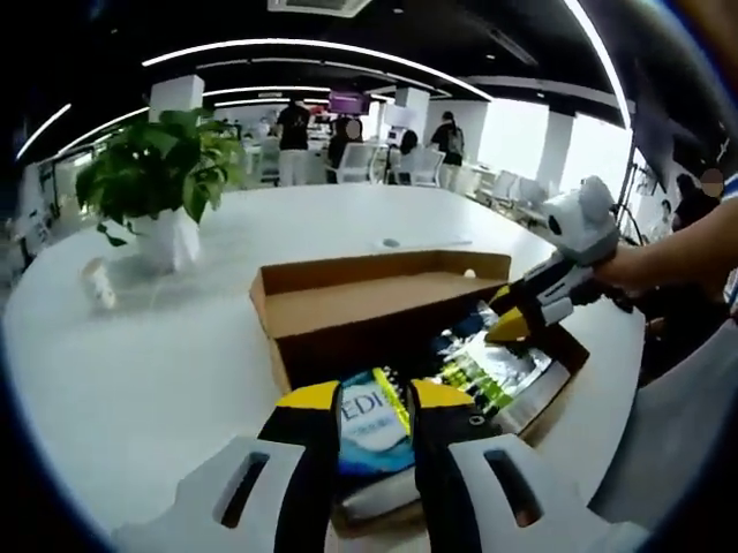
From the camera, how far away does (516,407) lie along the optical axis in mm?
166

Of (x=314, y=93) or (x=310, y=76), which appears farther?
(x=314, y=93)

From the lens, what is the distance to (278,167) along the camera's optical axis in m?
2.481

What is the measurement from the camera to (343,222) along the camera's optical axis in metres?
0.624

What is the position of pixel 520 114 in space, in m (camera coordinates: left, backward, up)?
(-3.081, -3.725, 3.468)

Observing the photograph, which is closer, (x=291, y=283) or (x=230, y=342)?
(x=230, y=342)

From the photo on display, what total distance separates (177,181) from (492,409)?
1.662 ft

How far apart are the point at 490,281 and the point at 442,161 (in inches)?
131.85

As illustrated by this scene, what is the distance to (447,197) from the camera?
108.3cm

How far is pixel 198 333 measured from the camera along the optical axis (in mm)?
258

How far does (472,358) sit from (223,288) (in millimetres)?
372

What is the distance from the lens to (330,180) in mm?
2706

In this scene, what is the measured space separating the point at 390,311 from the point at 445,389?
133 mm

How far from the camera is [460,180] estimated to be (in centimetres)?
351.3

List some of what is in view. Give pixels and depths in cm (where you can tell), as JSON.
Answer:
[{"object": "small white bottle", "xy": [98, 282]}, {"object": "brown shoe box", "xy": [346, 317], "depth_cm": 21.5}, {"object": "green-and-silver pouch", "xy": [484, 363], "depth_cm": 21.5}, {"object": "potted plant", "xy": [156, 173]}, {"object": "round cable port", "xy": [392, 242]}]

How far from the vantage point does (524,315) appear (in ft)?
0.690

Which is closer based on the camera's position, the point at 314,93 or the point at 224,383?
the point at 224,383

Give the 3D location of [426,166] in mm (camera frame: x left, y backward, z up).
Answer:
(-664, -3059, 1493)
